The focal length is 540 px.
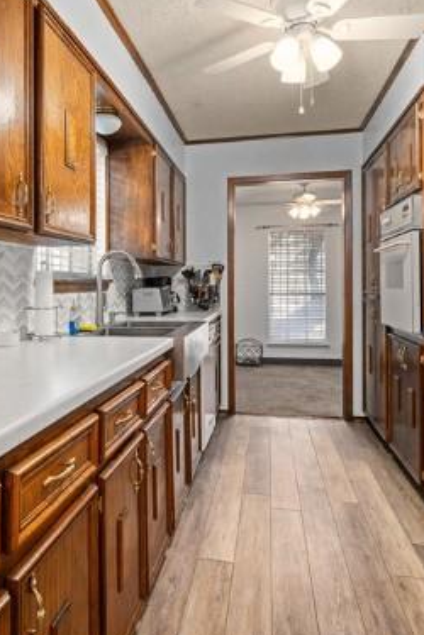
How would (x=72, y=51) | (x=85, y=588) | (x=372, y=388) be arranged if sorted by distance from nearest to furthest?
(x=85, y=588)
(x=72, y=51)
(x=372, y=388)

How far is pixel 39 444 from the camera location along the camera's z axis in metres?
1.03

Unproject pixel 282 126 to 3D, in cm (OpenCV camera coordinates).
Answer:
(58, -163, 441)

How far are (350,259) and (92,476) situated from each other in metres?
3.65

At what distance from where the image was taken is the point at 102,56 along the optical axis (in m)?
2.34

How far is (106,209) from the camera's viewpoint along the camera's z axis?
3.22 metres

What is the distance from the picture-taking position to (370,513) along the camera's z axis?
288 cm

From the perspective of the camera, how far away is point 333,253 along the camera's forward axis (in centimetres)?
772

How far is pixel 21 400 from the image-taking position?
41.2 inches

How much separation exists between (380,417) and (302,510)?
1333 mm

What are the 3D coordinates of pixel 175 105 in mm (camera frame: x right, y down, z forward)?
(-279, -1598, 3830)

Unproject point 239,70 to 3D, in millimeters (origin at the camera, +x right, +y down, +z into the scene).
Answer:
(169, -1553, 3194)

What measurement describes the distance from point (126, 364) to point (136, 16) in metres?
1.90

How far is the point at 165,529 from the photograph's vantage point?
2.29 meters

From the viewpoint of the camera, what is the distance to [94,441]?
1.35 meters

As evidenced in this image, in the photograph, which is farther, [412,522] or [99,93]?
[412,522]

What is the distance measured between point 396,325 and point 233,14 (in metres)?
2.07

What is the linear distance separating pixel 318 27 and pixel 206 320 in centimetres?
185

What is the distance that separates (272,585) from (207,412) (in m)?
1.54

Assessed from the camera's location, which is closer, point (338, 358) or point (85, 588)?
point (85, 588)

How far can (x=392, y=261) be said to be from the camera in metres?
3.38

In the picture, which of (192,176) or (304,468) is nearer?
(304,468)

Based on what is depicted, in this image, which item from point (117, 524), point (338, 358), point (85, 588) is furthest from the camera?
point (338, 358)
